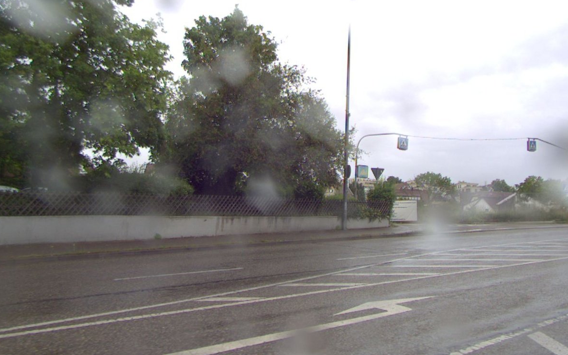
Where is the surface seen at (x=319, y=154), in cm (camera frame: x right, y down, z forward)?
(150, -94, 2069)

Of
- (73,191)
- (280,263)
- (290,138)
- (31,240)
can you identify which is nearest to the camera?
(280,263)

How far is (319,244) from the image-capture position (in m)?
15.1

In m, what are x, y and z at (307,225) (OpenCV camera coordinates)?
(1.00, 2.02, 20.49)

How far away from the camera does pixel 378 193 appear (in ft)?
79.7

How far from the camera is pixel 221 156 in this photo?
2137 centimetres

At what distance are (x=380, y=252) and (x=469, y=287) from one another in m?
5.07

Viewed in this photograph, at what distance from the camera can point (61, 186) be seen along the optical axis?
53.4 ft

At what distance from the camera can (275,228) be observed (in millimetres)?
19352

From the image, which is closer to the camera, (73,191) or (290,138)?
(73,191)

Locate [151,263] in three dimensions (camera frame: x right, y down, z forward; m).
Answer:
(-2.99, 1.86, 10.42)

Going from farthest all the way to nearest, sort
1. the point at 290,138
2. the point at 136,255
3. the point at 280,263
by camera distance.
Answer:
1. the point at 290,138
2. the point at 136,255
3. the point at 280,263

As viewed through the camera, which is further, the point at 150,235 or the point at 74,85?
the point at 150,235

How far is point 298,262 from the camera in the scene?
10.9 meters

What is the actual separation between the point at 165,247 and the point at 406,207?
3246 cm

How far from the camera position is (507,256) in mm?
12795

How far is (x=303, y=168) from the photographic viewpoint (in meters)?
20.5

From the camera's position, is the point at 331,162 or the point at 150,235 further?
the point at 331,162

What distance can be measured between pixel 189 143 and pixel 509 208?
30706 millimetres

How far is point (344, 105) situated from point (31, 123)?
13206 millimetres

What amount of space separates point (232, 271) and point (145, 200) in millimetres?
8729

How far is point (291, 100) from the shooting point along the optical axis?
66.3ft

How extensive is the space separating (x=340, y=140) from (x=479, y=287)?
16.3m
